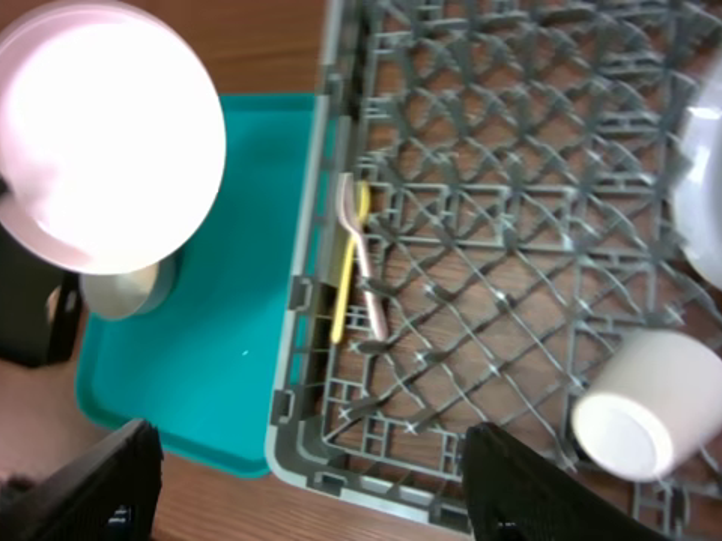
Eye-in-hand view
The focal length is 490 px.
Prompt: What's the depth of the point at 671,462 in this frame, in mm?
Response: About 296 millimeters

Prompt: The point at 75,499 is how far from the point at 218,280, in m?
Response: About 0.501 meters

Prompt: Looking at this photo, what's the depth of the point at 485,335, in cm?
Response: About 44.2 centimeters

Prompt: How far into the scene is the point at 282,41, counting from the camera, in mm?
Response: About 575 millimeters

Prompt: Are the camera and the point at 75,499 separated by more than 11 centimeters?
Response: No

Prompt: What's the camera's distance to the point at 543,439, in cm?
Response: About 41.2 centimeters

